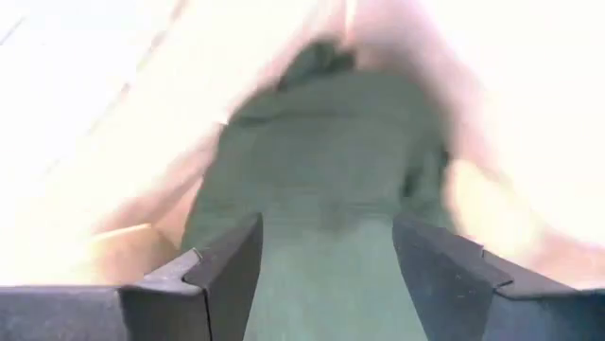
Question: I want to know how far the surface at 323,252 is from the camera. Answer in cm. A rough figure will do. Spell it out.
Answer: Twenty-five centimetres

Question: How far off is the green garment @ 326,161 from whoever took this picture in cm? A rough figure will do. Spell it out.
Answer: Twenty-six centimetres

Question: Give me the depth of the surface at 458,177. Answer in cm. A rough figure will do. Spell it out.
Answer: Twenty-nine centimetres

